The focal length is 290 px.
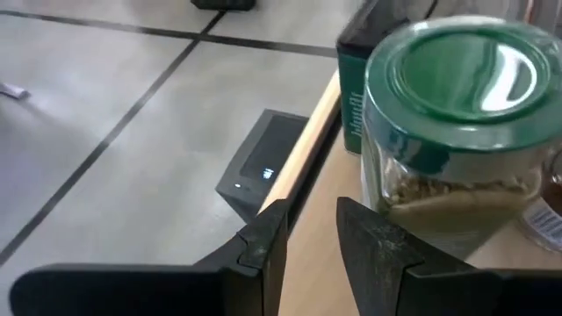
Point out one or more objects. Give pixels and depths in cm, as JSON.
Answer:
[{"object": "green-lidded jar", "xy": [457, 132], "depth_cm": 7.2}]

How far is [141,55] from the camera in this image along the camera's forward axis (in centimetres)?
206.8

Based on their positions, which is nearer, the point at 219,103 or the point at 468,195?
the point at 468,195

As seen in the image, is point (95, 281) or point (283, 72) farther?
point (283, 72)

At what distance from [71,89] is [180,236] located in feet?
5.422

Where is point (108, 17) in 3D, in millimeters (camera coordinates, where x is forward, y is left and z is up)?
(2614, 1620, 1330)

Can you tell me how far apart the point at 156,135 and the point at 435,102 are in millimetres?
1626

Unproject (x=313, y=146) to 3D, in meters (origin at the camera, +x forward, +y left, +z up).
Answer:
(0.200, -0.022, 0.010)

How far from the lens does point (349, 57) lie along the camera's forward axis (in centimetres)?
12.8

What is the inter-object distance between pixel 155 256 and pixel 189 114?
766 millimetres

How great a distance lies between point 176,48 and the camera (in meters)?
1.994

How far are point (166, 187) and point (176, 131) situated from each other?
1.125ft

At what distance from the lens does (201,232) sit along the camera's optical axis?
1137mm

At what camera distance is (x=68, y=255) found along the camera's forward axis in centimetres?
123.0

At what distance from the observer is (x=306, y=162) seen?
7.63 inches

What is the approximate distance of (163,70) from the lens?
1.879 metres

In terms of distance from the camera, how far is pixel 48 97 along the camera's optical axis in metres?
2.061

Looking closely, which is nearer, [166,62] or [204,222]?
[204,222]
